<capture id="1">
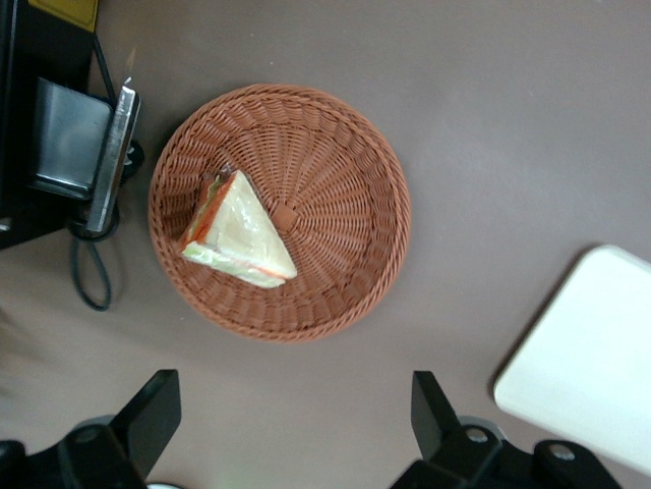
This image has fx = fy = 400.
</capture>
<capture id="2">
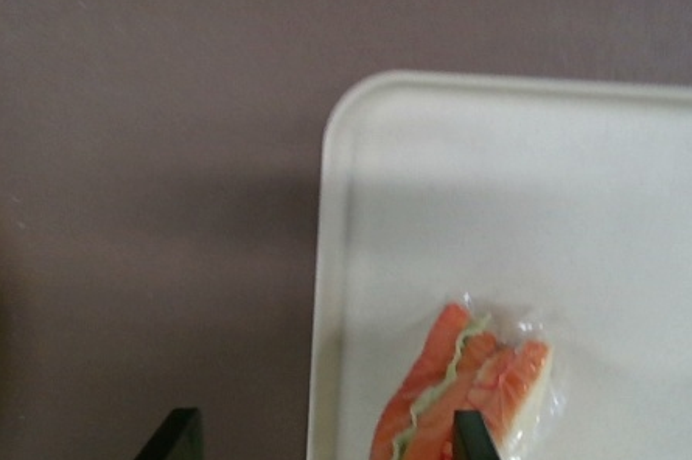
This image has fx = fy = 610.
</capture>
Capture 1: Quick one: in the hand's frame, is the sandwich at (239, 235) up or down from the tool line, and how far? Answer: Offset is 2.6 centimetres up.
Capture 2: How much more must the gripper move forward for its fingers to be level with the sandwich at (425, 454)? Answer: That'd be 3.7 centimetres.
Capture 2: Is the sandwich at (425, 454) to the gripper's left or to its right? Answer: Should be right.
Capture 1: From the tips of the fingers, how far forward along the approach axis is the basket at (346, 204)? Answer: Roughly 32.3 centimetres ahead of the tips.
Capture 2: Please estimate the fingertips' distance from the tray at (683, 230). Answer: About 17.2 centimetres straight-line.
